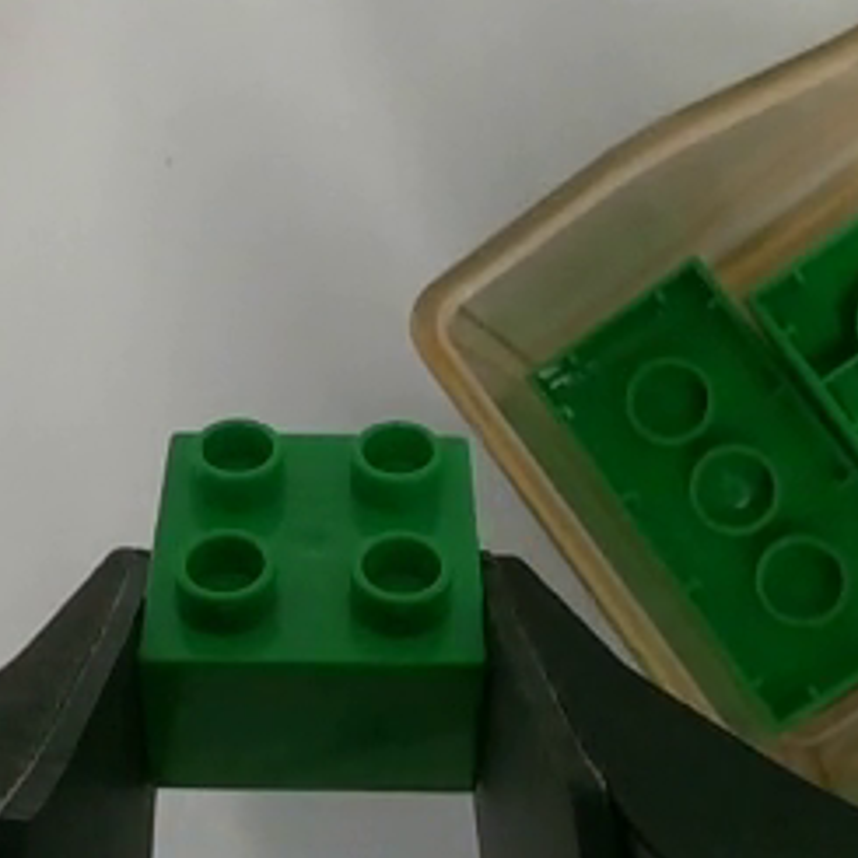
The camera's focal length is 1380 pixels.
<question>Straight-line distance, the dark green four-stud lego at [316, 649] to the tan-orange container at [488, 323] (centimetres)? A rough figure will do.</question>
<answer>7 centimetres.</answer>
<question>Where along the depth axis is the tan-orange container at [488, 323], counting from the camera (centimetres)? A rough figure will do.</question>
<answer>18 centimetres.</answer>
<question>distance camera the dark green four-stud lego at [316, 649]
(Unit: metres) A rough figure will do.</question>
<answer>0.12 metres.</answer>
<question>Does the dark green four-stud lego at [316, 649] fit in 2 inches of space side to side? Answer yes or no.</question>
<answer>Yes.</answer>
